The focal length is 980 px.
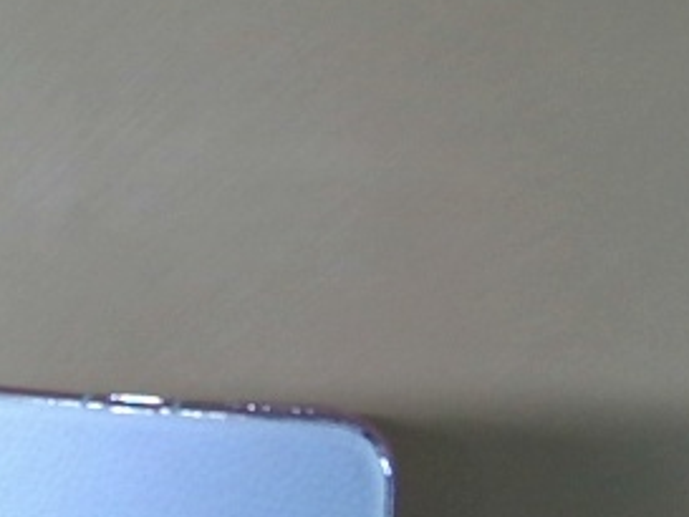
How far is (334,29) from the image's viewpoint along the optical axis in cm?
16.9

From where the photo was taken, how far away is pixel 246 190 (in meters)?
0.167

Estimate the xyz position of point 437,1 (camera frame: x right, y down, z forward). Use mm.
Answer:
(15, -44, 169)

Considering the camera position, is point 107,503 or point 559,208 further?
point 559,208

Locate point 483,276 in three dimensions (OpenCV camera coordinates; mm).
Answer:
(22, 3, 167)

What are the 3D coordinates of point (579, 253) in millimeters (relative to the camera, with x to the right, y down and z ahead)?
(38, -1, 168)

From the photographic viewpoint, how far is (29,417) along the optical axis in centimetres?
13.4

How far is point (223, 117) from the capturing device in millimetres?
167

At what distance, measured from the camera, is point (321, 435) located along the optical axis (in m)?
0.133

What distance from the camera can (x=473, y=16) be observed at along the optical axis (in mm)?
169

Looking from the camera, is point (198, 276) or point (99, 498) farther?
point (198, 276)

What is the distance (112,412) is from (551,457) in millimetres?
74

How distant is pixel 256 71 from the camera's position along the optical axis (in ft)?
0.550

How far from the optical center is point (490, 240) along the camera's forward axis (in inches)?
6.59

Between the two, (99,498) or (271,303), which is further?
(271,303)

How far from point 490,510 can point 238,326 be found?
5.1 cm

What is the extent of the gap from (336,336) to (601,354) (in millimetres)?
43

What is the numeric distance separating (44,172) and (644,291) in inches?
4.05

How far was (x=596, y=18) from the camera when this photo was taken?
0.558ft

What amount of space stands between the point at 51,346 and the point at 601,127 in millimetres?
100

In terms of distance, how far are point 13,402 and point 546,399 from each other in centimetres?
8.6
